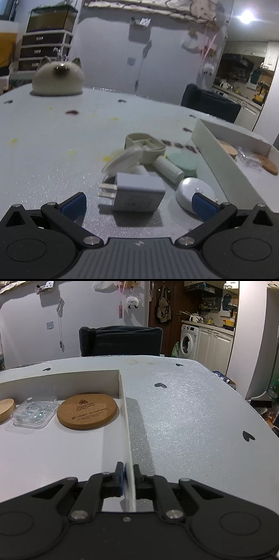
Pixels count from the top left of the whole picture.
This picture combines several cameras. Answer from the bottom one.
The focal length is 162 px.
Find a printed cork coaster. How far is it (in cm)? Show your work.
Position in the image: (86, 411)
Endpoints: (56, 413), (118, 411)
Apparent size = sqrt((118 - 56)^2 + (413 - 411)^2) = 62 px
True size: about 9.7 cm
Distance from the camera = focal length * true size / apparent size = 162 * 9.7 / 62 = 25.3 cm
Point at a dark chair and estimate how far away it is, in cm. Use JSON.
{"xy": [119, 341], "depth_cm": 62.1}
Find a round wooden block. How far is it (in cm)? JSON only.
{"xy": [0, 411], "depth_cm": 23.0}
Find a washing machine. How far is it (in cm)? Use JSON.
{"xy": [189, 340], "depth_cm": 237.2}
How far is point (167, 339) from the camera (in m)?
2.768
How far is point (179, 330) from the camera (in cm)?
266.3
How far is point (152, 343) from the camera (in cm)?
64.2
